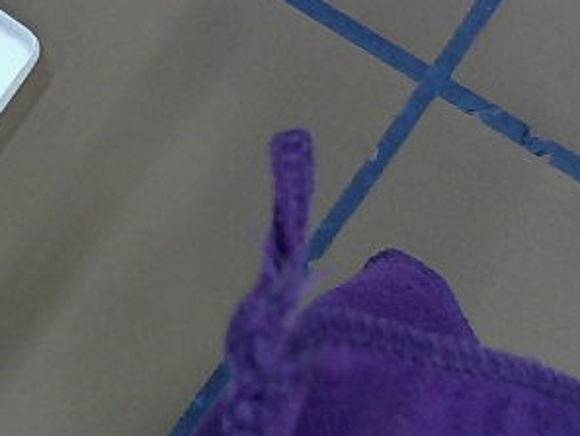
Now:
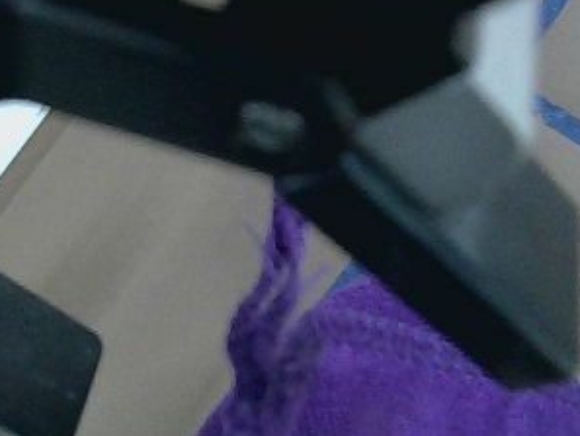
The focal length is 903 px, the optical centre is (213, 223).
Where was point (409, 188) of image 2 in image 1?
moved
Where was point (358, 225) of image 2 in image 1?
moved
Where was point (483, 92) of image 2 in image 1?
moved
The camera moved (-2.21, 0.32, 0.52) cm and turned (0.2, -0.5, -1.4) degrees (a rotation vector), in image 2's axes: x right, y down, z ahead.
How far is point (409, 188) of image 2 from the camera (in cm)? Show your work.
Match in image 1: it moved, so can't triangulate
Estimated depth ~ 8.9 cm
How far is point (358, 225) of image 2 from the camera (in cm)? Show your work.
Match in image 1: it moved, so can't triangulate
Estimated depth ~ 9.2 cm
